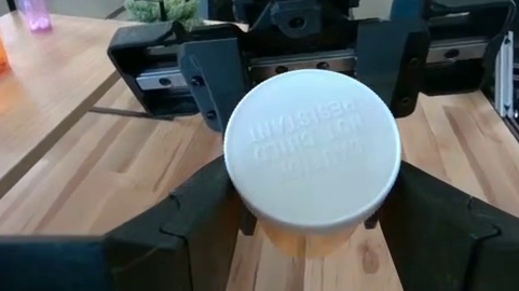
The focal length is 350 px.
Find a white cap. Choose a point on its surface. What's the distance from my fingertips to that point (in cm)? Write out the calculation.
Where the fingertips would meet: pixel (314, 169), depth ≈ 11.0 cm
White cap: pixel (314, 147), depth ≈ 8.8 cm
Ahead = object depth − fingertip depth = 8.8 − 11.0 = -2.2 cm
Right of the fingertips ≈ -0.2 cm
Down from the fingertips ≈ -0.9 cm
Total distance = √(ahead² + right² + down²) = √((-2.2)² + (-0.2)² + (-0.9)²) = 2.4 cm
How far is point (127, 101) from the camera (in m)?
0.548
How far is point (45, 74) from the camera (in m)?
0.324
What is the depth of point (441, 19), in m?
0.159
